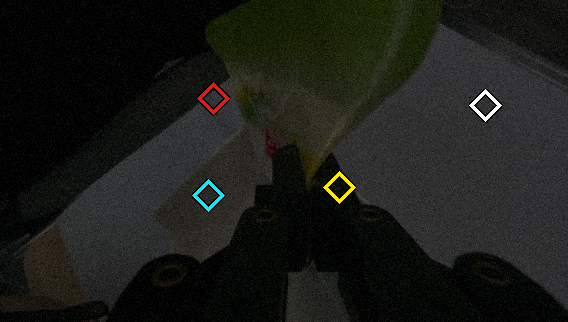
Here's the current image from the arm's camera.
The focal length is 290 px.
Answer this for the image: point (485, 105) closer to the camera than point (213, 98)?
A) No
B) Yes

B

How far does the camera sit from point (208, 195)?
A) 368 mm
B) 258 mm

B

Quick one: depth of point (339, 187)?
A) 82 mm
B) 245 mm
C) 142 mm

A

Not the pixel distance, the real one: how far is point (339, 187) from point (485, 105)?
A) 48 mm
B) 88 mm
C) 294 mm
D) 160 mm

C

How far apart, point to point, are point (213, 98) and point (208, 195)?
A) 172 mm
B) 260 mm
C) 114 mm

A

